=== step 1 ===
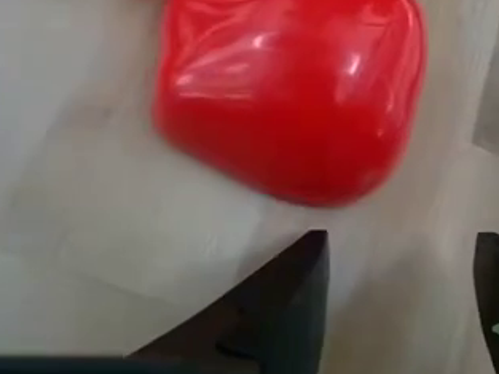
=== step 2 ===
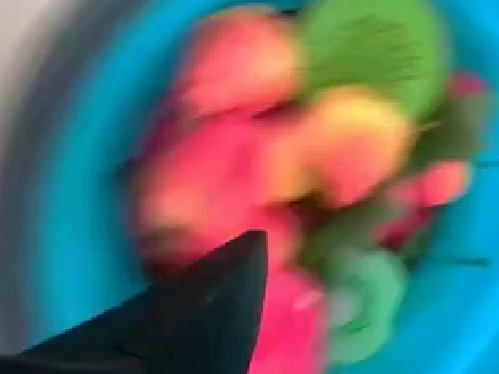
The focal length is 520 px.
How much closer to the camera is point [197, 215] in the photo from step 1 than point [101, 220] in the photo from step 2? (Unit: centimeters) 4.3cm
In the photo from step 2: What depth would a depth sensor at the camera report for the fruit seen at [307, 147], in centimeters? Around 13.5cm
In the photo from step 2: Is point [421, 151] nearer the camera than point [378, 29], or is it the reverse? Point [378, 29]
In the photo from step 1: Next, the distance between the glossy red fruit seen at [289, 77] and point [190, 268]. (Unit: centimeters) Around 4.2cm
